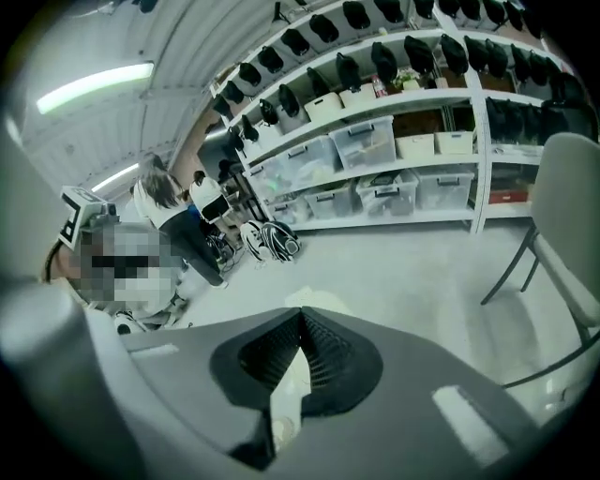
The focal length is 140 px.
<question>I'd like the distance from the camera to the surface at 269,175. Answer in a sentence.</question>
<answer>The range from the camera to the surface at 269,175 is 1210 mm.</answer>
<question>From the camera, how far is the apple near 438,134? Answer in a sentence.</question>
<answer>This photo doesn't show any apple.</answer>
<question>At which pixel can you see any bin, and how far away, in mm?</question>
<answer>386,199, 903 mm</answer>
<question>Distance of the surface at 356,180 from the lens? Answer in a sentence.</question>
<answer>Measured from the camera, the surface at 356,180 is 1154 mm away.</answer>
